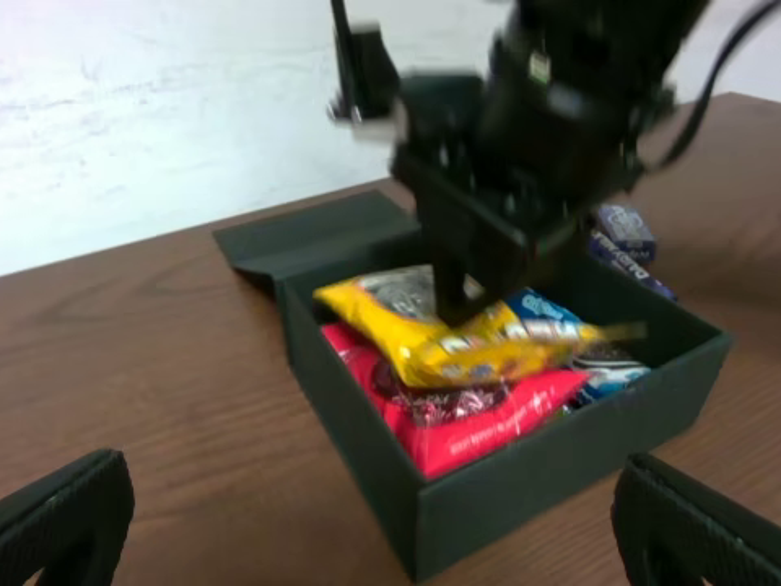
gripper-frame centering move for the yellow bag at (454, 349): right: 1.7 inches; down: 2.8 inches
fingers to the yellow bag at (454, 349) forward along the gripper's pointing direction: 6.2 inches
